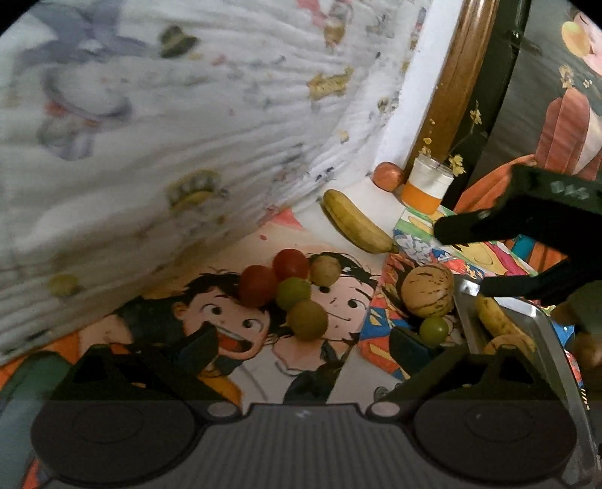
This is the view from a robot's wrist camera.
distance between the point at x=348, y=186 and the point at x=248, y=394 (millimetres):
411
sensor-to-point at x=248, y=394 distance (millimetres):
144
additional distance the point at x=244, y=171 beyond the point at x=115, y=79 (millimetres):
99
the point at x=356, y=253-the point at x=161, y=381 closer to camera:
point at x=161, y=381
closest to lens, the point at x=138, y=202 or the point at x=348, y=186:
point at x=138, y=202
